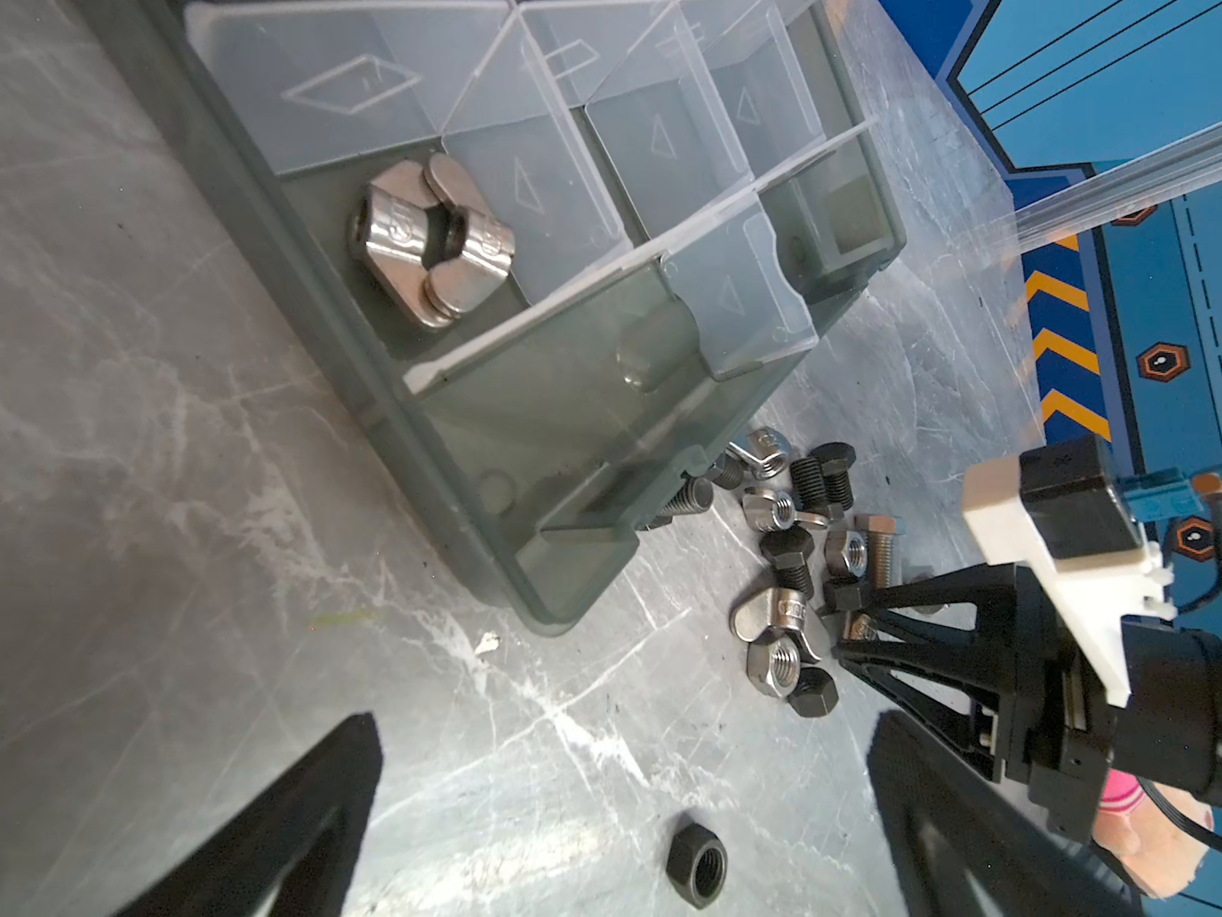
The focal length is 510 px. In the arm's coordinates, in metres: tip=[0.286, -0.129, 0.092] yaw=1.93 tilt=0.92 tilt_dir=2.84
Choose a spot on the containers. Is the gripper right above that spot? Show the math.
Containers: pixel (532, 444)
Going straight down, the gripper lands at: (453, 677)
Gap right in the image: about 0.022 m
Gap up in the image: about 0.070 m
Image right, in the arm's axes = (cos(yaw), sin(yaw)) = (cos(1.93), sin(1.93)) = (-0.352, 0.936)
Image up, in the arm's axes = (-sin(yaw), cos(yaw)) = (-0.936, -0.352)
Move = gap right * image right + gap up * image up = 0.022 * (-0.352, 0.936) + 0.070 * (-0.936, -0.352) = (-0.073, -0.004) m
Target = tip + move = (0.286, -0.129) + (-0.073, -0.004) = (0.213, -0.133) m
Distance to move = sqrt((-0.073)^2 + (-0.004)^2) = 0.073 m
Lined up (within 0.02 m)? 0.073 >= 0.02, so no
